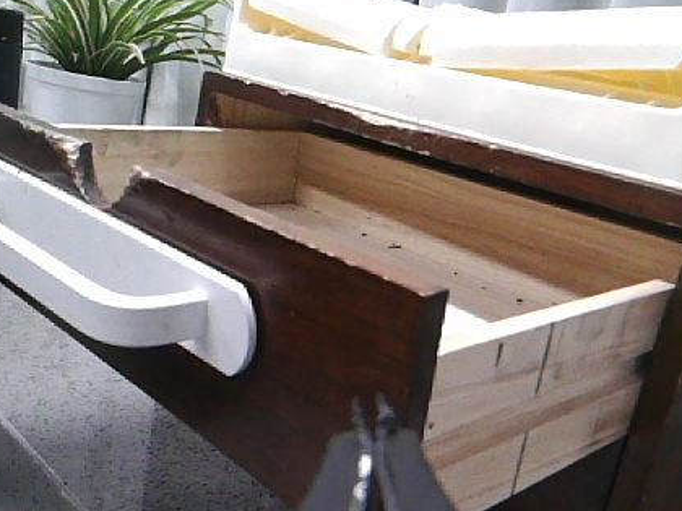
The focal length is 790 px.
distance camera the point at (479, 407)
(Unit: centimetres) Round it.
Estimated at 23cm.

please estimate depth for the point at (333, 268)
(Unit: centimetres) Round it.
Estimated at 22cm.

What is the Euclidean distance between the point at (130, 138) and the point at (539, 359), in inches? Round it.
approx 12in

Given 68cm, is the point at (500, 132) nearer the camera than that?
yes

